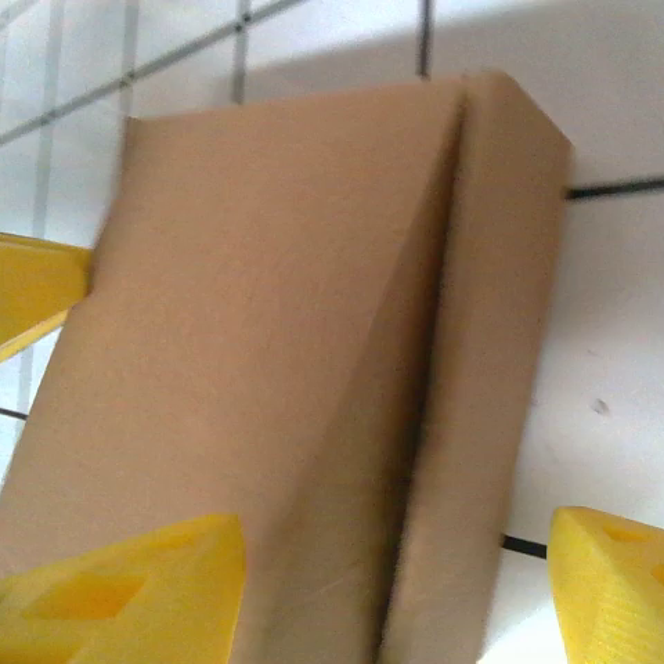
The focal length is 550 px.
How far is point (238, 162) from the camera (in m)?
0.154
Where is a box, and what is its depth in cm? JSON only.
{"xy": [257, 305], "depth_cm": 13.5}
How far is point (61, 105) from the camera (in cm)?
35.7
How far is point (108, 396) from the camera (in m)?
0.162
